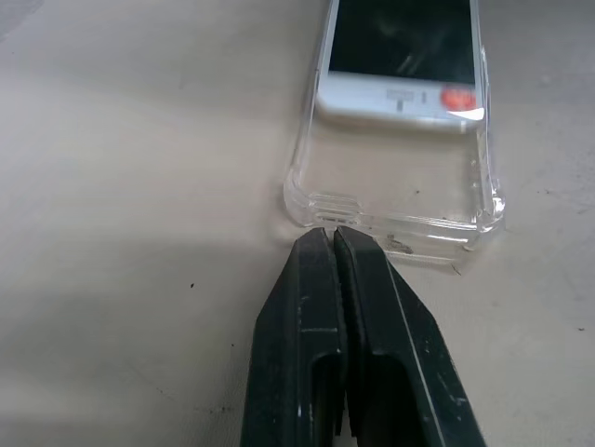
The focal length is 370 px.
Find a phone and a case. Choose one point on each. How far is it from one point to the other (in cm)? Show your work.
Phone: pixel (402, 60), depth ≈ 12.6 cm
Case: pixel (420, 190), depth ≈ 11.1 cm
Offset in the image plane ≈ 4.6 cm
Depth offset = 12.6 - 11.1 = 1.5 cm
Straight-line distance = √(offset in the image plane² + depth offset²) = √(4.6² + 1.5²) = 4.8 cm
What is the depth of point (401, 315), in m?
0.06
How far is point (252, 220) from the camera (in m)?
0.11
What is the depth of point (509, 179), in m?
0.11
